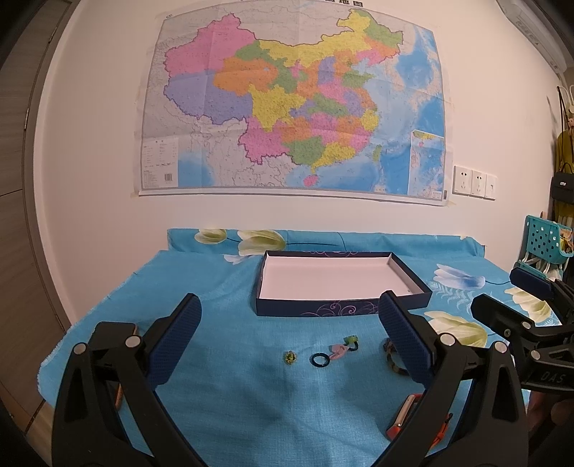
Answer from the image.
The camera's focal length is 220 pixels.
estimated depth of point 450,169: 52 cm
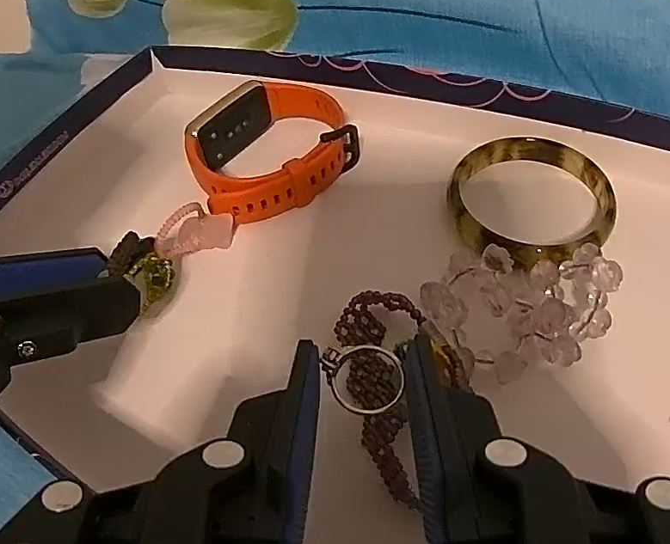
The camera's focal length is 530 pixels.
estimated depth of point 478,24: 24 cm
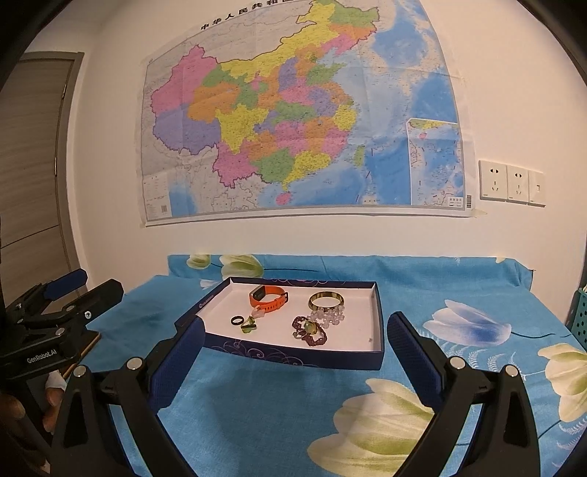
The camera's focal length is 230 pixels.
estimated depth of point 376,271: 46 cm
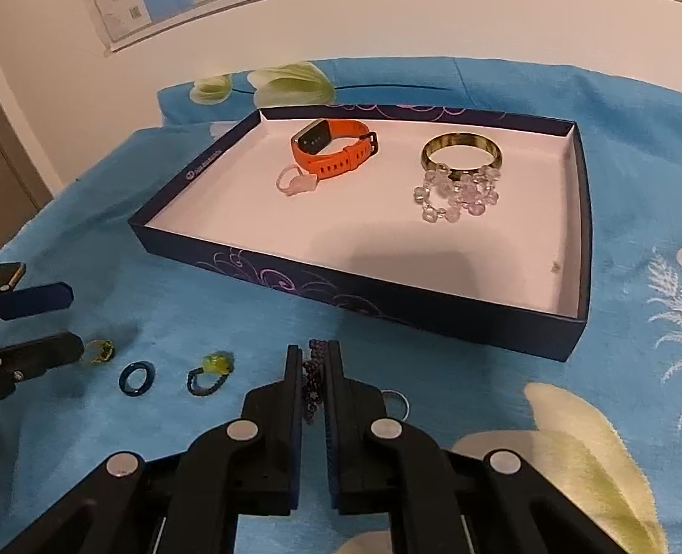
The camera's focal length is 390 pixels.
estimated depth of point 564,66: 28 cm
